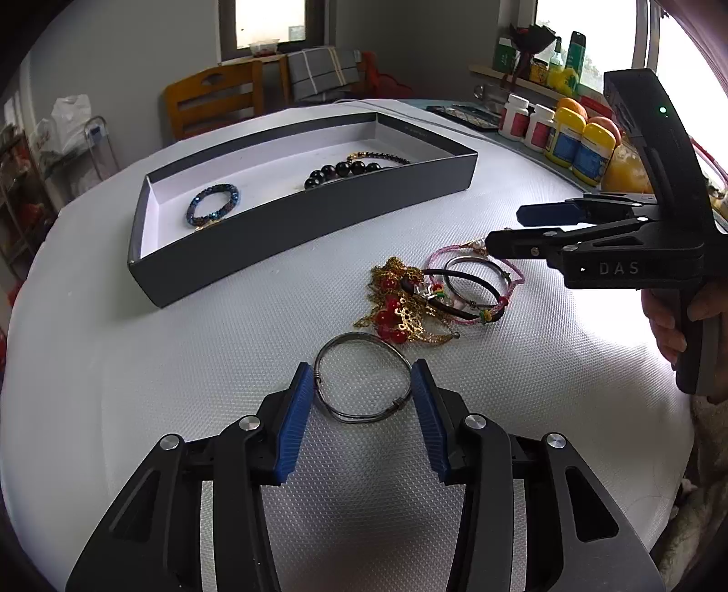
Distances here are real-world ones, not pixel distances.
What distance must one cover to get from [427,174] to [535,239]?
0.111 metres

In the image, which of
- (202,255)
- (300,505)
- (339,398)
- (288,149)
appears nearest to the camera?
(300,505)

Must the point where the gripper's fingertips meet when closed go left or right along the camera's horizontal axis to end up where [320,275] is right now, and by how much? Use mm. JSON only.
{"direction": "left", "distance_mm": 27}

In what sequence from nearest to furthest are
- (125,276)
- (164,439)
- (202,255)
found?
(164,439), (202,255), (125,276)

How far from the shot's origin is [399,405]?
0.396 feet

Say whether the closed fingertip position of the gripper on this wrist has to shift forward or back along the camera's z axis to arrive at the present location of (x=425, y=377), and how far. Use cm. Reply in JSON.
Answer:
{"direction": "back", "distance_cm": 3.0}

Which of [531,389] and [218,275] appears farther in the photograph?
[218,275]

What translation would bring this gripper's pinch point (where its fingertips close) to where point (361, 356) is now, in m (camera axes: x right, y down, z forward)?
(-0.001, -0.007, 0.006)

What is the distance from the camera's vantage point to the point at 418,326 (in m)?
0.137

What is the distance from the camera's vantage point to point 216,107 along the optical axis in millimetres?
807

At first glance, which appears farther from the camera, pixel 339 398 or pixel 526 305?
pixel 526 305

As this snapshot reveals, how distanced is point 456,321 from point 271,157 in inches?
10.59

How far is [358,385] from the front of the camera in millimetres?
127

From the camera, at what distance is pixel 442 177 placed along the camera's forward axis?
22.0cm

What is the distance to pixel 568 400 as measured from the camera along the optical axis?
0.118 meters

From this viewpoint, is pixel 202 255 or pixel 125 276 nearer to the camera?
pixel 202 255

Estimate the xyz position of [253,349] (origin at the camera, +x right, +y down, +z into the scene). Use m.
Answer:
(-0.057, 0.025, 0.136)

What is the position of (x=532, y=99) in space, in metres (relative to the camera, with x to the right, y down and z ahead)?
(0.570, -0.681, 0.635)

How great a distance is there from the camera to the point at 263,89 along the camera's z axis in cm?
84.8

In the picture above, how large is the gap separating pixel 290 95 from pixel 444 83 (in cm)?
64.5

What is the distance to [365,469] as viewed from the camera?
0.333 feet

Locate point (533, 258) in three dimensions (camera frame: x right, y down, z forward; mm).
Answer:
(96, -24, 137)

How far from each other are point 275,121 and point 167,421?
19.54 inches

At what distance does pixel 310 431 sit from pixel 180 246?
0.120m

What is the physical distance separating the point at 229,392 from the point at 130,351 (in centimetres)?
8.1

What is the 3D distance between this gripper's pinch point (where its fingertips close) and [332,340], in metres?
0.024

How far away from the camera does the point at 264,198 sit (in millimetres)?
225
